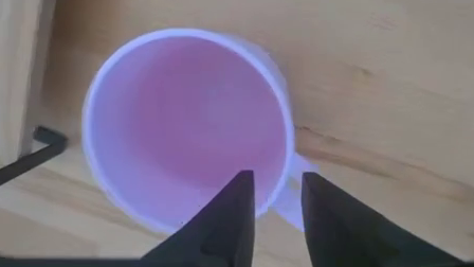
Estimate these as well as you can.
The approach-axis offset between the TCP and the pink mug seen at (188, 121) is 102 mm.
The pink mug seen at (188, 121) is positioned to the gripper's left.
